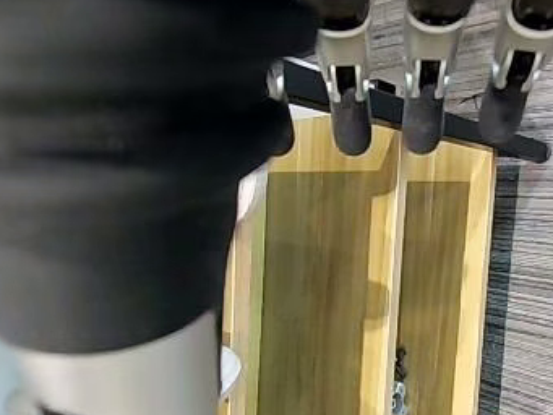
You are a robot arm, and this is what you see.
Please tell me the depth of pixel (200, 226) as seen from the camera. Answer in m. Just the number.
0.061

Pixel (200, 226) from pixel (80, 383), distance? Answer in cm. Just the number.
2.4

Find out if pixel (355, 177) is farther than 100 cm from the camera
No

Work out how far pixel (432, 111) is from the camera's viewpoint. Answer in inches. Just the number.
6.6

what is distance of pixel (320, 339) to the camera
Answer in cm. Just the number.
56.2

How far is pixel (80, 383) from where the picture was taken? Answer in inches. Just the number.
2.5

